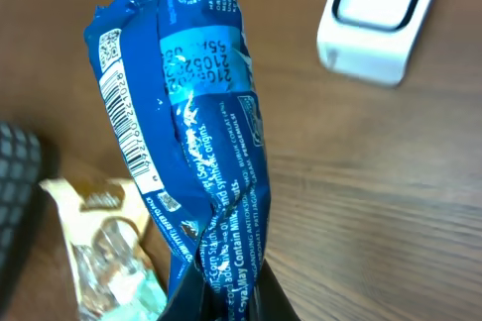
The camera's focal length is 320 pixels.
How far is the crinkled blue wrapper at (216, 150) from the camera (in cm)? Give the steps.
Actual size ~ 3.6 cm
Endpoints: (130, 170), (263, 140)
Size in the image = sqrt((263 - 130)**2 + (170 - 140)**2) = 136 px
Depth = focal length * actual size / size in the image = 320 * 3.6 / 136 = 8.5 cm
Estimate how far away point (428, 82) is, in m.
0.323
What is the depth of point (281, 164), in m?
0.376
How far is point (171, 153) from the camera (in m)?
0.079
